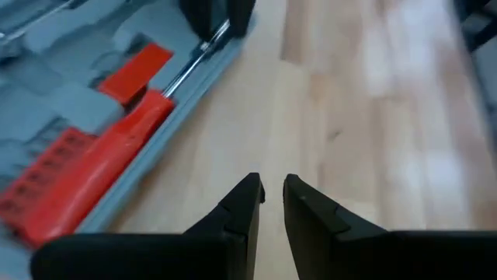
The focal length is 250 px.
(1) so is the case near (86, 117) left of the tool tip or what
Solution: yes
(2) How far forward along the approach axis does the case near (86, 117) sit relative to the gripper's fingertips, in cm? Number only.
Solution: 3.5
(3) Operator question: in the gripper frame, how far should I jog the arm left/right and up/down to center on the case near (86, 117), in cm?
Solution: 9.9 left, then 2.2 up
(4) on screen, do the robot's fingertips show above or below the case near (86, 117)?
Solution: below
